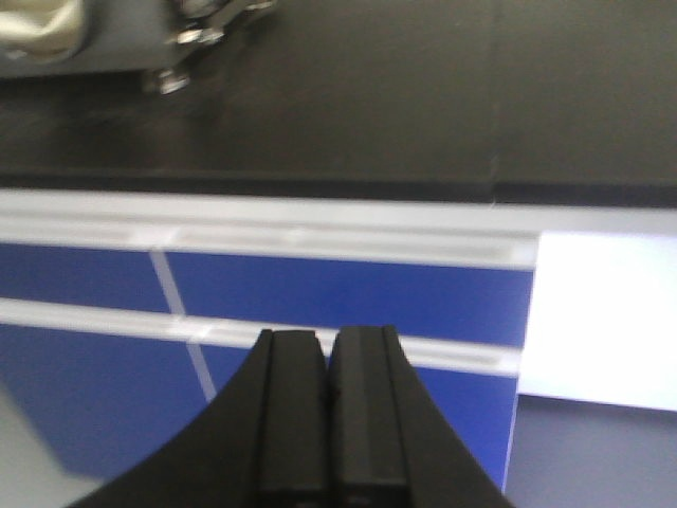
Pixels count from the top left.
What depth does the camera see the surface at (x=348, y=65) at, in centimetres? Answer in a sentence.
The surface at (x=348, y=65) is at a depth of 64.7 centimetres.
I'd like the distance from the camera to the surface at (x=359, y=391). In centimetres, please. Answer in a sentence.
Relative to the camera, the surface at (x=359, y=391) sits at a depth of 9.3 centimetres.
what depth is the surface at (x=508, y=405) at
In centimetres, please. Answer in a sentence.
The surface at (x=508, y=405) is at a depth of 59.3 centimetres.
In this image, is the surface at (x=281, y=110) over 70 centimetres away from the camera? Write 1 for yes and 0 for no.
0
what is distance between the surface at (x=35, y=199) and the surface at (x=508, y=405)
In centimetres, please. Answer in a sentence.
Measured point to point, the surface at (x=35, y=199) and the surface at (x=508, y=405) are 56.0 centimetres apart.
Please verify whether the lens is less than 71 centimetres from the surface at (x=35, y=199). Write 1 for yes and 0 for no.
1
